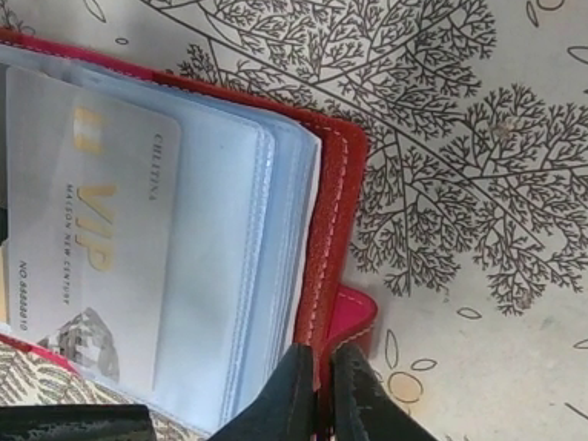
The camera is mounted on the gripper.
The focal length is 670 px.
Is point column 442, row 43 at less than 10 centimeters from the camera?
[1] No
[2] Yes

1

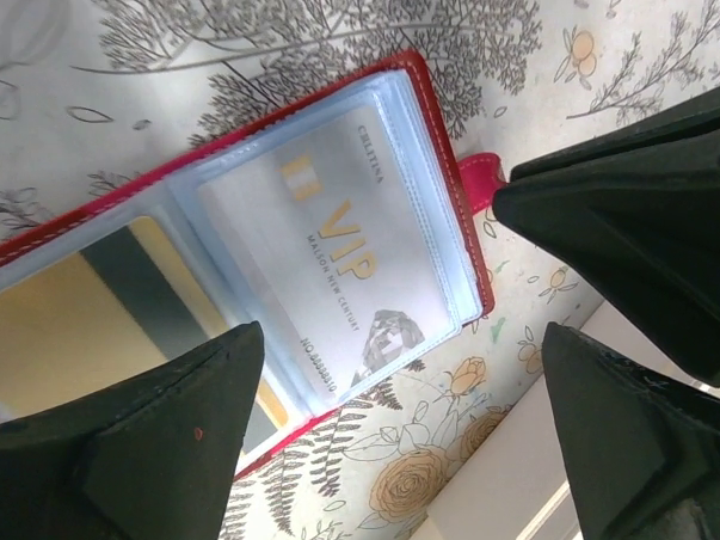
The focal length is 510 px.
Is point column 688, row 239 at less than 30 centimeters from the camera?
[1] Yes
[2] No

1

